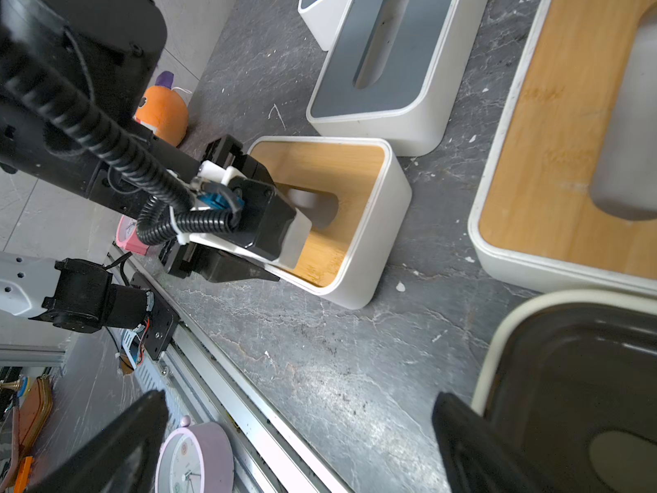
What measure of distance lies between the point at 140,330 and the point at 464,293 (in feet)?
1.556

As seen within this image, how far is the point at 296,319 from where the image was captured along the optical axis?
0.954 ft

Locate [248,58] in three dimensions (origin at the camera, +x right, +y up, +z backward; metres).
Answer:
(-0.158, 0.341, -0.525)

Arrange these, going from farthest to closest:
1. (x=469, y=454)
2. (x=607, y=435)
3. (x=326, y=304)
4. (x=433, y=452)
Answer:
(x=326, y=304) > (x=433, y=452) > (x=607, y=435) > (x=469, y=454)

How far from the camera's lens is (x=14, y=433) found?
1.763 feet

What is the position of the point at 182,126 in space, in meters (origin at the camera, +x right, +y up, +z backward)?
(-0.312, 0.237, -0.561)

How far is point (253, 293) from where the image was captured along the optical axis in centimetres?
33.6

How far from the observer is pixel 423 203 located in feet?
0.843

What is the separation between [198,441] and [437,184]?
0.323 metres

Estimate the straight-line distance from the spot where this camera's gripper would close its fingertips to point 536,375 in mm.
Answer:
109

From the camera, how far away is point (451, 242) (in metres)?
0.234

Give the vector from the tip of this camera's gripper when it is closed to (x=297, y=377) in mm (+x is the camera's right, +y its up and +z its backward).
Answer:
(-23, -70, -176)

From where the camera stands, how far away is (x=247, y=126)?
0.451 metres

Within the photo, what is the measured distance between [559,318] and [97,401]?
0.652 metres

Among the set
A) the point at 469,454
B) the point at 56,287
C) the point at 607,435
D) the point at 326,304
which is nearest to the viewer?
the point at 469,454

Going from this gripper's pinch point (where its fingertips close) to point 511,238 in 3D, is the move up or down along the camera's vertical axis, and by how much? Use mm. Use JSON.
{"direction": "up", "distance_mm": 55}

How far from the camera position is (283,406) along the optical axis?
0.883 ft

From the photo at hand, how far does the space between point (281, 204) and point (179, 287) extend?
0.380 m

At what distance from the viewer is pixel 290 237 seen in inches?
5.51

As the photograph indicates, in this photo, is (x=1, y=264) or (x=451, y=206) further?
(x=1, y=264)

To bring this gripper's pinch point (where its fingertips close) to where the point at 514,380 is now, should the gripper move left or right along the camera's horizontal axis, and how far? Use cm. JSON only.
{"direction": "right", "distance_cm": 9.3}

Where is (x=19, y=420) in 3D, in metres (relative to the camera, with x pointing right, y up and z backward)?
(-0.696, -0.366, -0.557)

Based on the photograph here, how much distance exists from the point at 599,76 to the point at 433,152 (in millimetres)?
113

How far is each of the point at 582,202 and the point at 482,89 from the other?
154 millimetres

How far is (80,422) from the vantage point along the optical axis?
47.1 centimetres

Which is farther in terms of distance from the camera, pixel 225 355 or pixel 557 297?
pixel 225 355

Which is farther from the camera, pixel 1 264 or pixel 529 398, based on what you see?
pixel 1 264
